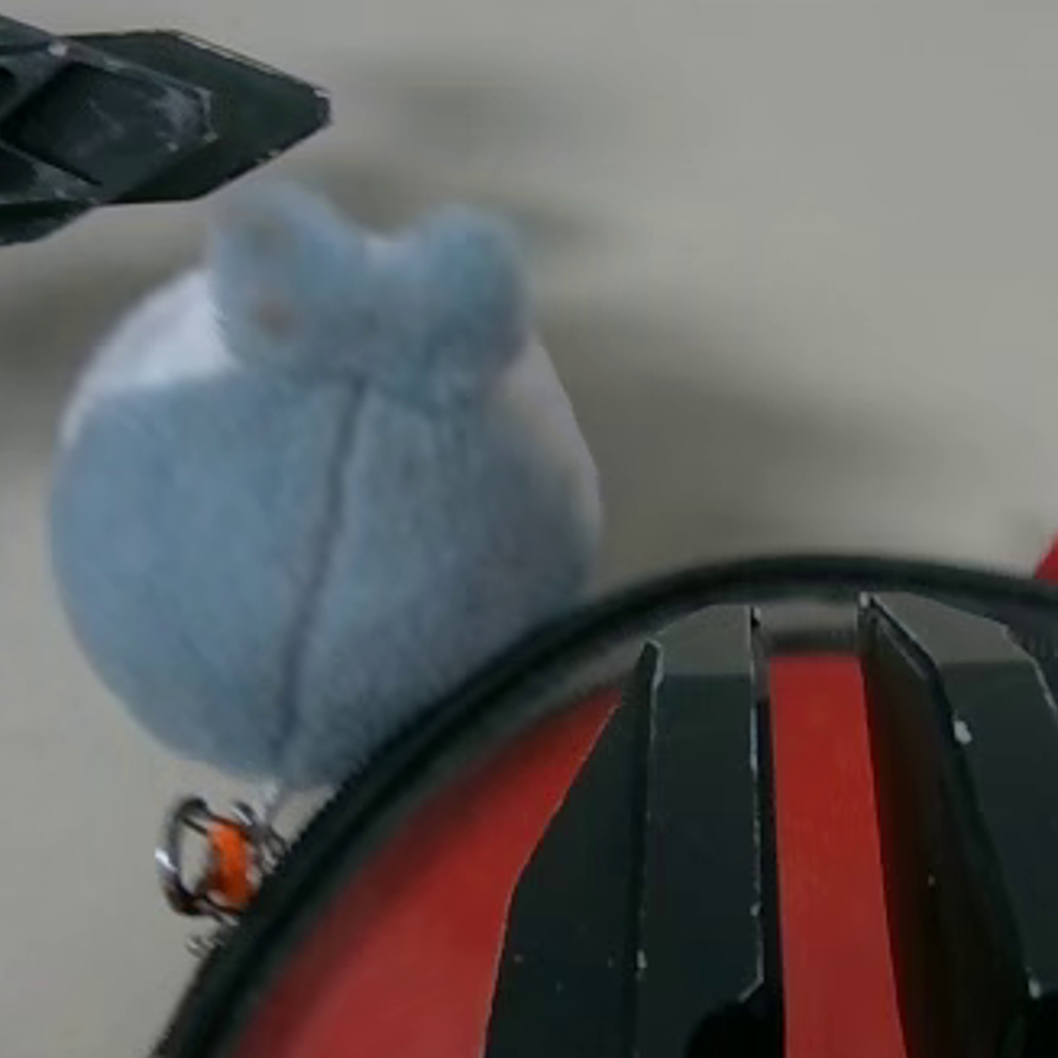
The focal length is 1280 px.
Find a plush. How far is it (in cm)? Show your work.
Location: (325, 470)
Edges: (173, 283), (470, 666)
Size in pixels = √((470 - 173)² + (666 - 283)²) = 485 px
Actual size ≈ 6.0 cm
Distance from the camera = focal length × actual size / size in pixels = 1280 × 6.0 / 485 = 15.8 cm
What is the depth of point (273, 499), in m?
0.15
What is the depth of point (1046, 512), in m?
0.20
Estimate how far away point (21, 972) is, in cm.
18.2
